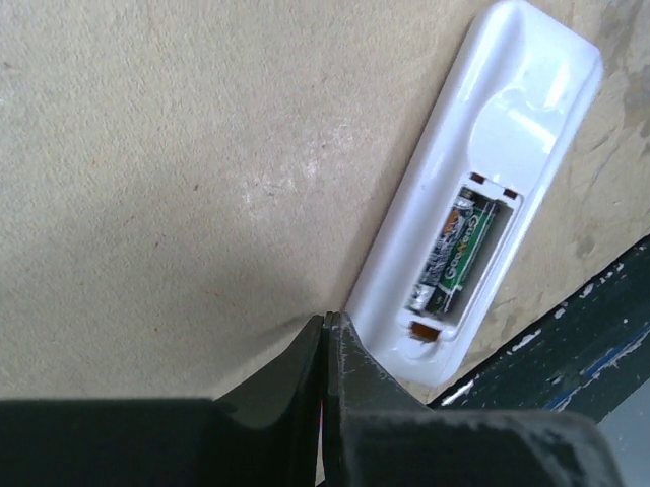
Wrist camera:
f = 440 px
- Camera distance of the batteries @ column 455, row 254 in cm? A rough figure will do.
- 15 cm.
- The spot at pixel column 460, row 352 is how far from the camera in cm? A rough figure will do.
- 16 cm.
- How much is the distance from the spot at pixel column 386, row 307 to the batteries @ column 455, row 254 in cm? A rough figure will do.
- 3 cm.
- quick check: the spot at pixel column 538, row 269 or the spot at pixel column 588, row 61 closer to cam?
- The spot at pixel column 588, row 61.
- Give the depth of the spot at pixel column 370, row 201 relative to the camera. In cm, please. A rough figure will do.
- 15 cm.
- Looking at this photo, is the spot at pixel column 366, row 247 or the spot at pixel column 251, row 409 farther from where the picture was taken?
- The spot at pixel column 366, row 247.
- What's the distance between the spot at pixel column 366, row 247 and the spot at pixel column 538, row 269 in cm? A rough figure will do.
- 10 cm.
- camera to the spot at pixel column 386, row 307 distance pls
In cm, please. A rough figure will do.
- 15 cm.
